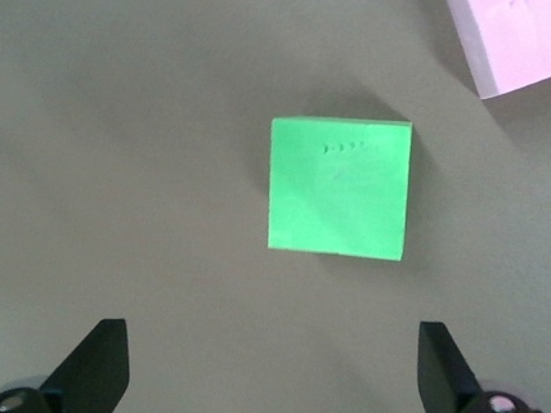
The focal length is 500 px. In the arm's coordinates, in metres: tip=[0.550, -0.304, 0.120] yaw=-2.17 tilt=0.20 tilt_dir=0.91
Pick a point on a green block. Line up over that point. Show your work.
Green block: at (340, 188)
Where the gripper would land: (329, 252)
Error right in the image: about 0.015 m
Error up in the image: about 0.045 m
Image right, in the arm's axes = (cos(yaw), sin(yaw)) = (cos(-2.17), sin(-2.17)) = (-0.564, -0.826)
Image up, in the arm's axes = (-sin(yaw), cos(yaw)) = (0.826, -0.564)
Move = error right * image right + error up * image up = 0.015 * (-0.564, -0.826) + 0.045 * (0.826, -0.564) = (0.029, -0.038) m
Goal = tip + move = (0.550, -0.304) + (0.029, -0.038) = (0.579, -0.342) m
Distance to move = sqrt(0.029^2 + (-0.038)^2) = 0.048 m
Lined up to begin with (within 0.02 m)? 0.048 >= 0.02, so no
